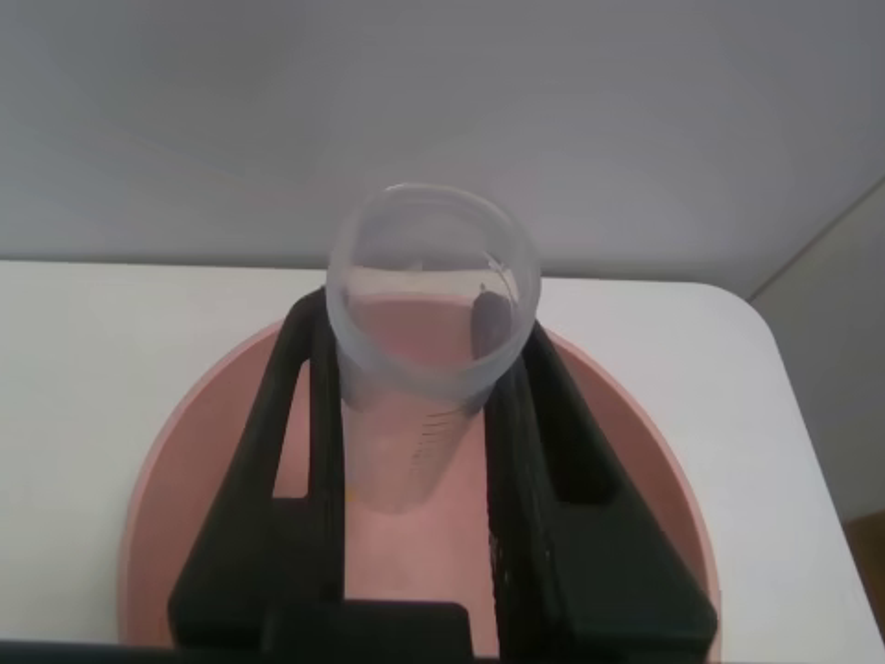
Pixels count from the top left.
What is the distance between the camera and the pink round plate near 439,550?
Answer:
20.3 centimeters
